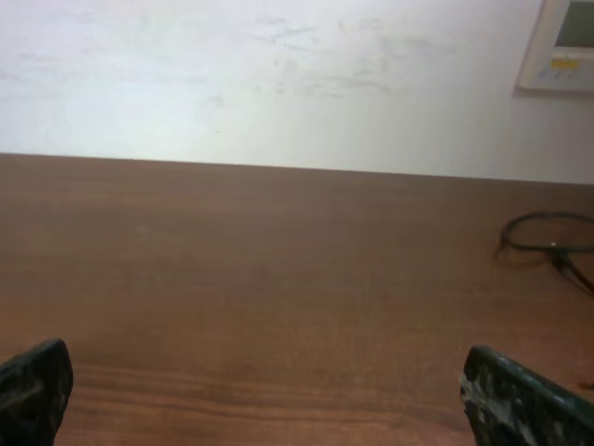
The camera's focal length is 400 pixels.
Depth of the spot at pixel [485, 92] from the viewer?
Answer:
about 0.580 m
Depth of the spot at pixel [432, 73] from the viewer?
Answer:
about 0.564 m
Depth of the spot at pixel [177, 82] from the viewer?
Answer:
about 0.555 m
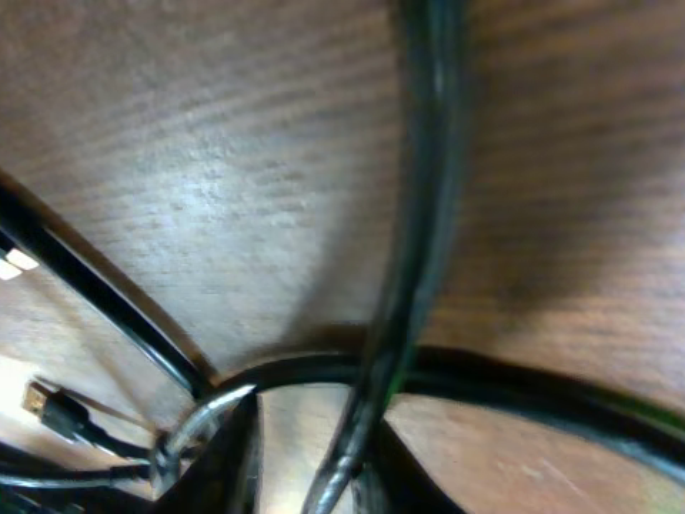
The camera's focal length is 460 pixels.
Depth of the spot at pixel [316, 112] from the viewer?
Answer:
about 0.053 m
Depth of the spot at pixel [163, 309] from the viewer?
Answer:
about 0.101 m
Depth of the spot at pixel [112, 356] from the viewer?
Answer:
about 0.136 m
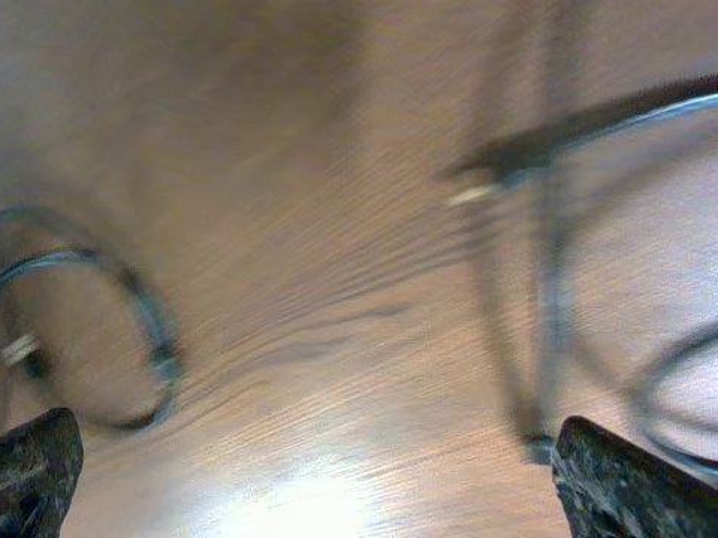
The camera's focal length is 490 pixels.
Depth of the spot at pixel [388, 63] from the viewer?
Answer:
about 0.191 m
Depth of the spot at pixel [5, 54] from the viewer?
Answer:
about 0.249 m
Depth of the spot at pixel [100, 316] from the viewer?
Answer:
about 0.293 m
